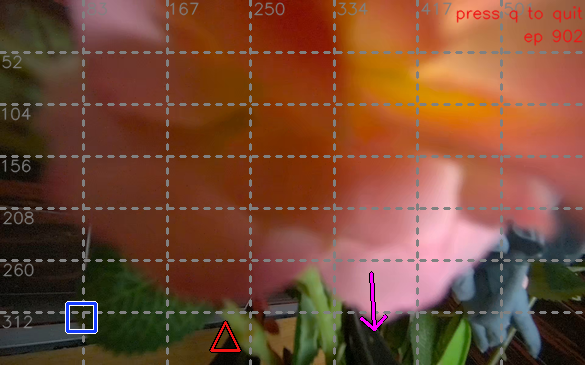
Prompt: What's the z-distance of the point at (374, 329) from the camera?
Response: about 7 cm

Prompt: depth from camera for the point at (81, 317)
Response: about 7 cm

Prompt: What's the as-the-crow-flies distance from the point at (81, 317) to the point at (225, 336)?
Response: about 31 cm

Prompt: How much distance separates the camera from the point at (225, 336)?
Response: about 32 cm

